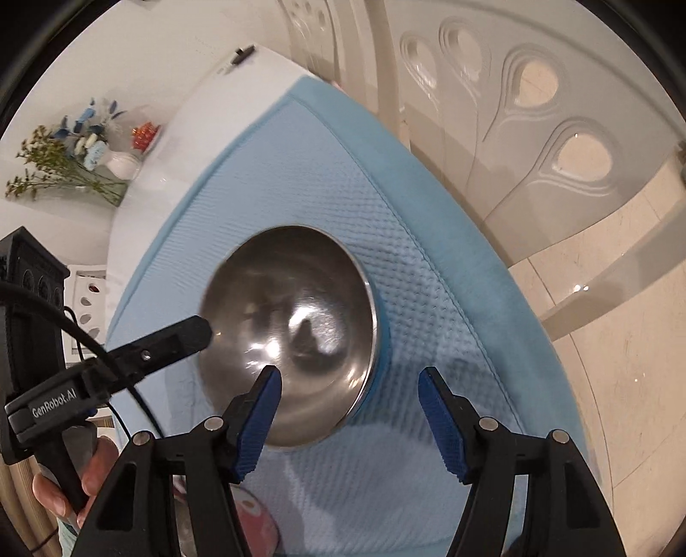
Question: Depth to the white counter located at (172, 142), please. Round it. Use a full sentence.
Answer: In camera coordinates, the white counter located at (172, 142) has a depth of 0.47 m.

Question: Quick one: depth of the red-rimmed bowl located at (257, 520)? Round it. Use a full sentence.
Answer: Along the camera's viewing axis, the red-rimmed bowl located at (257, 520) is 0.17 m out.

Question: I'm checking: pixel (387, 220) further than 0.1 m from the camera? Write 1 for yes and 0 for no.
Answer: 1

